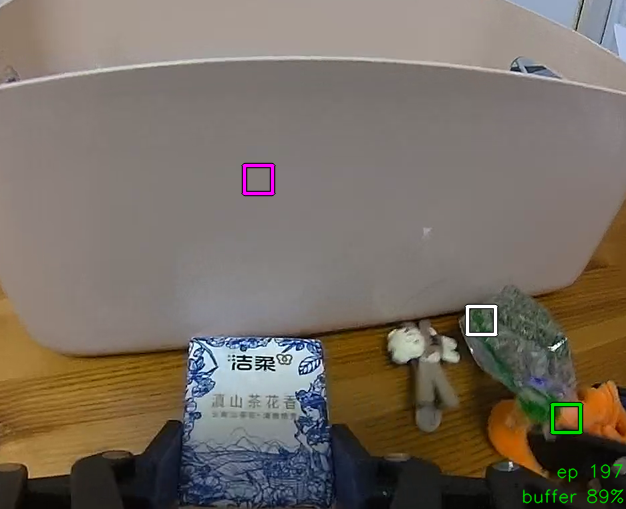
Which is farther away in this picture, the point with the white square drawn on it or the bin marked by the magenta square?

the point with the white square drawn on it

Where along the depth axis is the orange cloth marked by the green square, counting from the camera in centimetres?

approximately 15.0 centimeters

